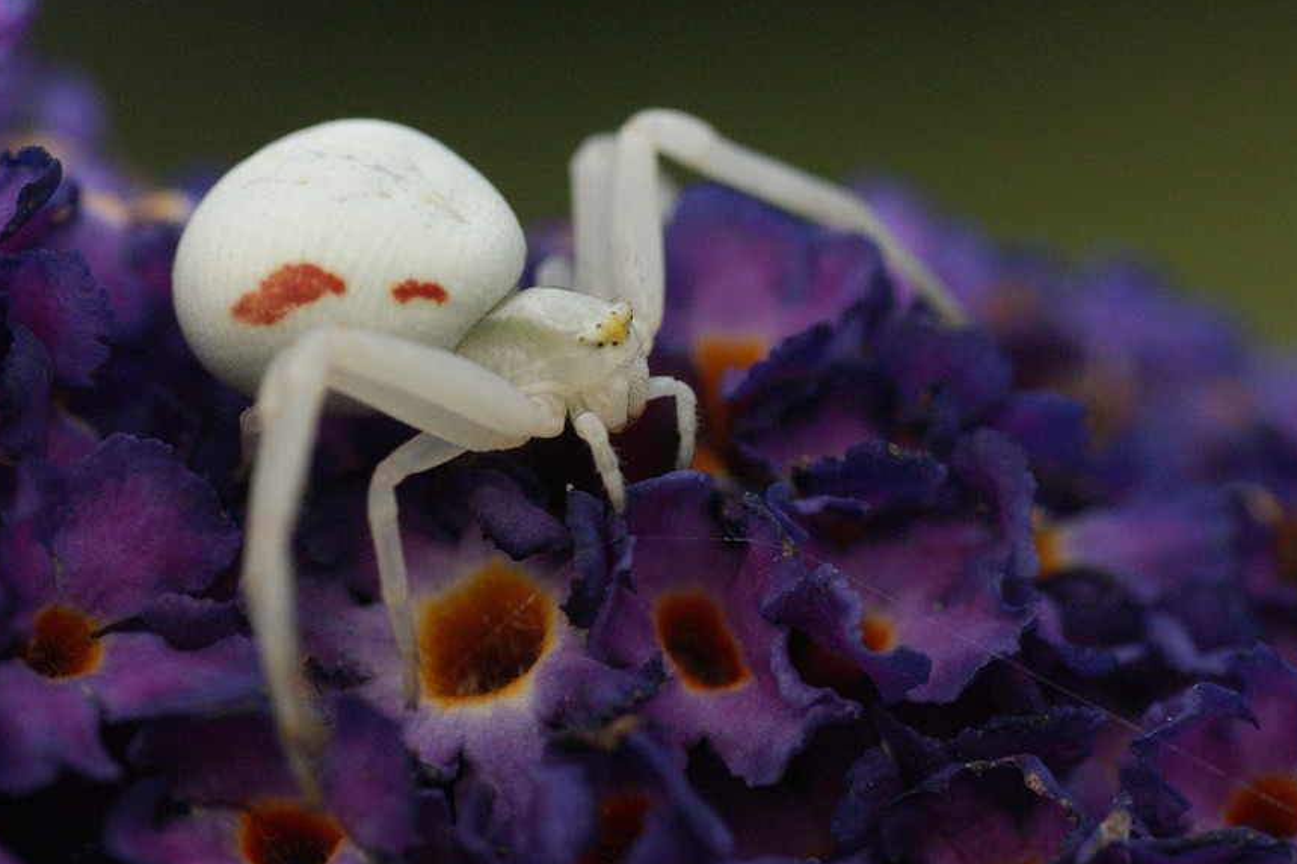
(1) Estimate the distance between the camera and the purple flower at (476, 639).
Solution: 0.056 metres
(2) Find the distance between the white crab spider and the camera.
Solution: 0.058 metres
